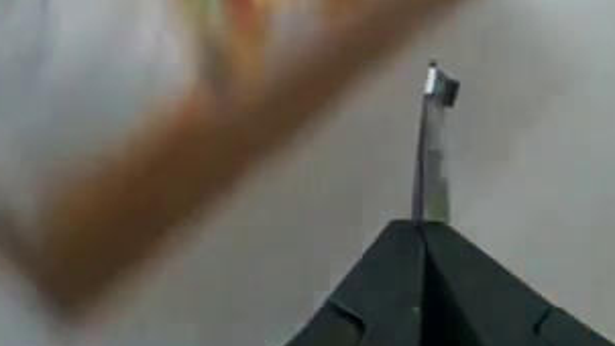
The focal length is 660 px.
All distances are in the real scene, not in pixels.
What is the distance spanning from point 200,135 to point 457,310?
143 millimetres

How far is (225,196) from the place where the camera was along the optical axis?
227 mm

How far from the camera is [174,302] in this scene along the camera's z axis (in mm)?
208

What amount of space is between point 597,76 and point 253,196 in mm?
157

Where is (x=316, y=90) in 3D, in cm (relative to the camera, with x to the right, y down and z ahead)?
(0.4, -3.0, 24.0)

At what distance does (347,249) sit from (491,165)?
6.6 centimetres

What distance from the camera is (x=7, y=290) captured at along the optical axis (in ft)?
0.673

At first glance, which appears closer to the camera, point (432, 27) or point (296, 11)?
point (296, 11)

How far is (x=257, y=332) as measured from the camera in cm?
20.5

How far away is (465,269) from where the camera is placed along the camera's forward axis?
86mm

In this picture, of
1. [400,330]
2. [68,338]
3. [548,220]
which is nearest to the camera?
[400,330]

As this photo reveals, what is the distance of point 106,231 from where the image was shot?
204 mm

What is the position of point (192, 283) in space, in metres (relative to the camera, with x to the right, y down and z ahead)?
(-0.035, 0.034, 0.211)

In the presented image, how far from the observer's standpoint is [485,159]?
244mm

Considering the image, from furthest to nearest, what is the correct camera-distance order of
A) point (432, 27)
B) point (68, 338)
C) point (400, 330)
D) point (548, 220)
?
1. point (432, 27)
2. point (548, 220)
3. point (68, 338)
4. point (400, 330)

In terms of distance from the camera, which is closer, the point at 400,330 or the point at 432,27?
the point at 400,330

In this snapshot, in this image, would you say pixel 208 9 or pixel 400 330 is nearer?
pixel 400 330

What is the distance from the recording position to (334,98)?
251 millimetres

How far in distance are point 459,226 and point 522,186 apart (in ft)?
0.105

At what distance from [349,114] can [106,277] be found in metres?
0.102

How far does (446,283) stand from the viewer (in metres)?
0.082

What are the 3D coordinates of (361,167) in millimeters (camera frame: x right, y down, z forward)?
(20, -2, 238)

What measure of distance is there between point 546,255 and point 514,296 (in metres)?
0.162
